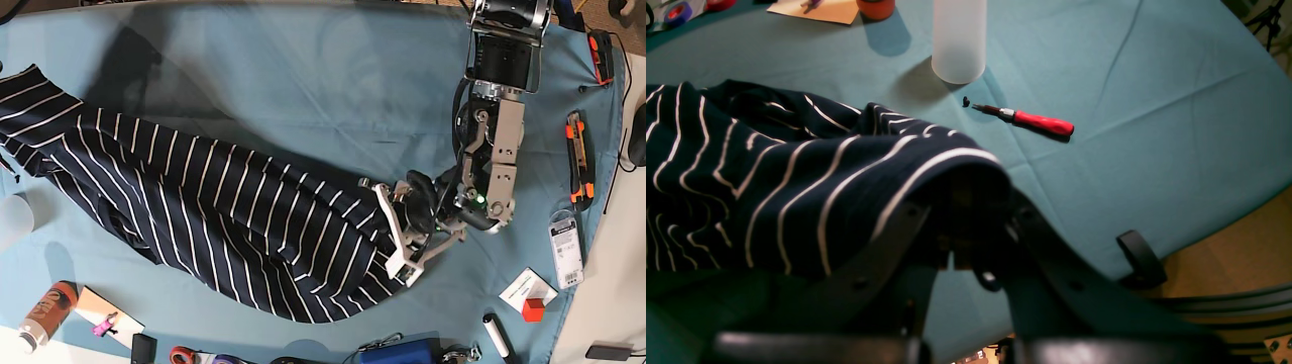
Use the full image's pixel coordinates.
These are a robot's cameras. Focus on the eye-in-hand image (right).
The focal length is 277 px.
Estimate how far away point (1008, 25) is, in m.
0.471
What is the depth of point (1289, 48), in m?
1.061
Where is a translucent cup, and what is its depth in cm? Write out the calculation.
Pixel: (959, 40)
Opposite edges: (932, 41), (986, 42)
Size in pixels = √((986 - 932)² + (42 - 41)²) = 54 px
True size ≈ 7.4 cm
Depth = focal length · true size / size in pixels = 277 · 7.4 / 54 = 38.0 cm
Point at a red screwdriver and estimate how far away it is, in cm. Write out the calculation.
Pixel: (1039, 122)
Opposite edges: (973, 105), (1073, 130)
Size in pixels = √((1073 - 973)² + (130 - 105)²) = 103 px
True size ≈ 14.3 cm
Depth = focal length · true size / size in pixels = 277 · 14.3 / 103 = 38.5 cm
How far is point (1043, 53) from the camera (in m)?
0.450
